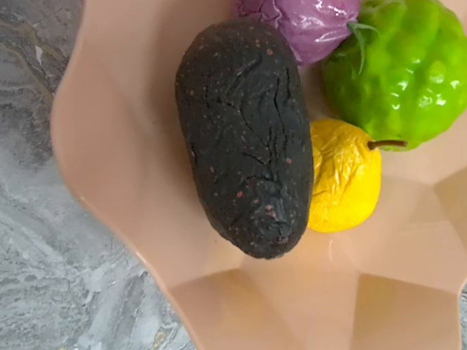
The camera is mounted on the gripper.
From the camera's view, does the peach fruit bowl @ column 355, row 299 sit to the right or to the left of the avocado?
right
In screen terms, is the peach fruit bowl @ column 355, row 299 up or down from the yellow fruit @ column 346, row 154?
down
The gripper's maximum opening is 3cm. Is the avocado narrow enough to go between the fingers?
nope
In the image, does the avocado appear up or down from the peach fruit bowl @ column 355, row 299?
up
Which way must the avocado move to reach the yellow fruit @ column 346, row 154, left or right?
right
